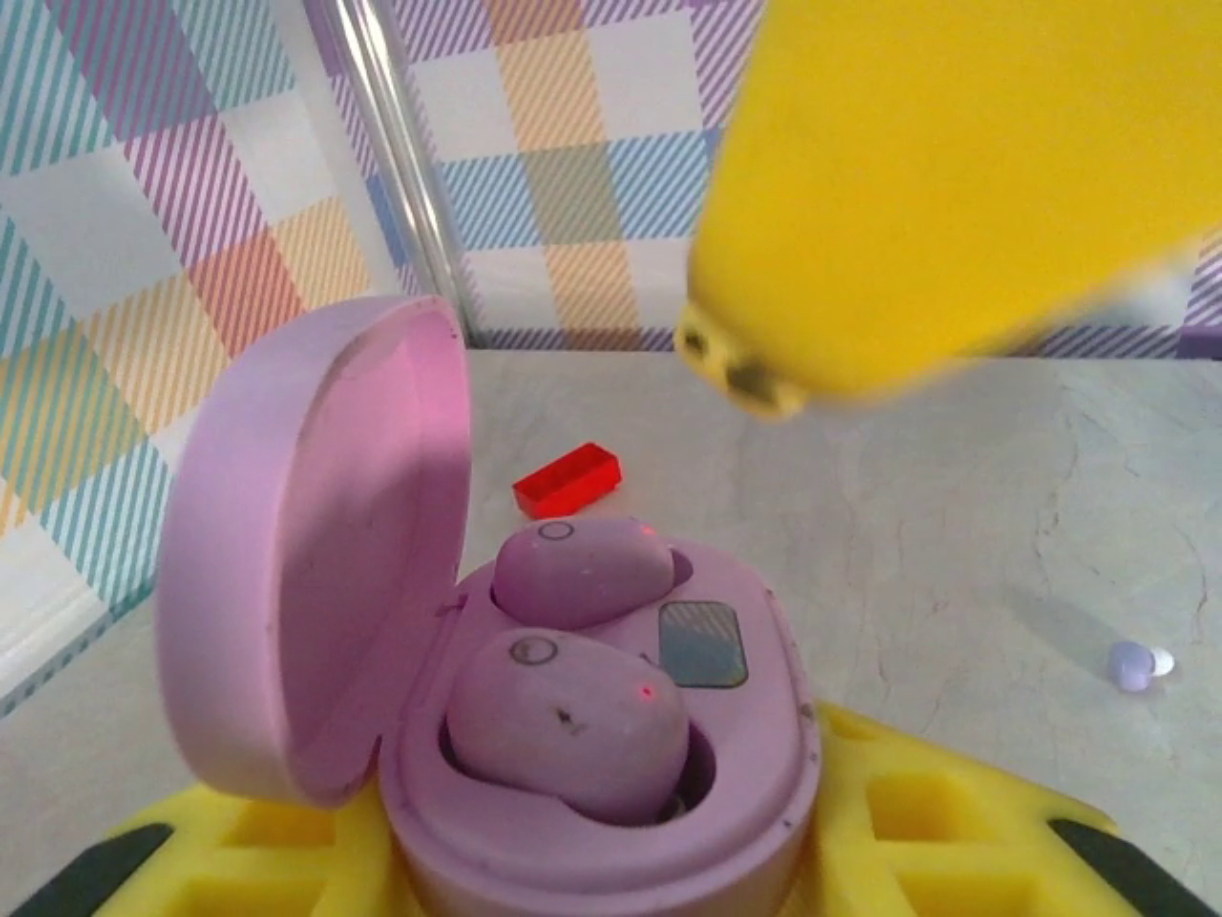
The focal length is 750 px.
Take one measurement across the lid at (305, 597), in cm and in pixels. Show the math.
Real size ≈ 3.9 cm
Opposite edges: (283, 799), (339, 303)
Size in the image = √((339 − 283)² + (799 − 303)²) = 499 px
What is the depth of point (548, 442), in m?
0.56
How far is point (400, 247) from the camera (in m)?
0.75
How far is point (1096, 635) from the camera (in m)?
0.33
